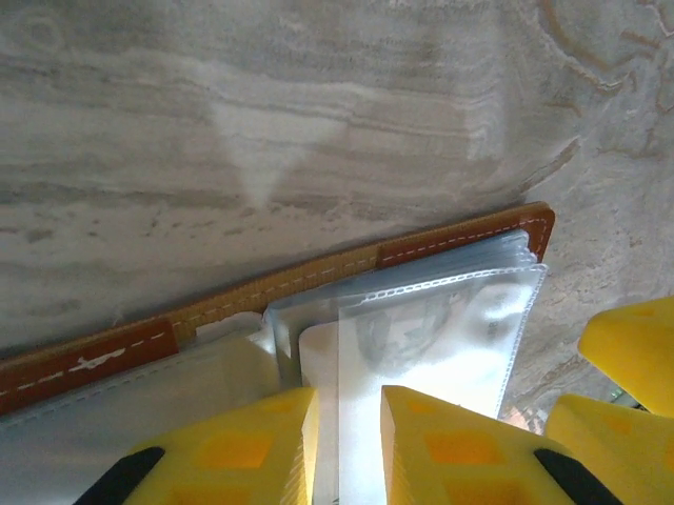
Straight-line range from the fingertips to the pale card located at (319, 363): 1.5 centimeters.
